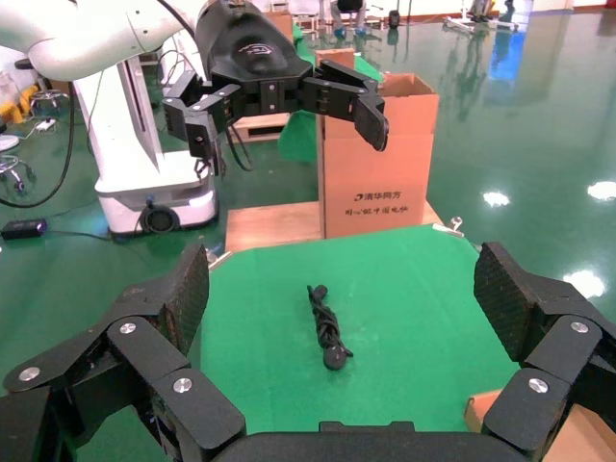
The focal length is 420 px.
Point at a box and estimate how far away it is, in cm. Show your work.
Location: (375, 182)
Edge pixels: (320, 157), (430, 153)
Apparent size = √((430 − 320)² + (157 − 153)²) = 110 px
True size ≈ 41.2 cm
Depth = focal length × true size ÷ apparent size = 420 × 41.2 ÷ 110 = 157.3 cm
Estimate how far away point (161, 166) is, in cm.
240.5
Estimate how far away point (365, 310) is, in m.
0.79
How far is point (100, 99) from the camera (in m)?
2.04
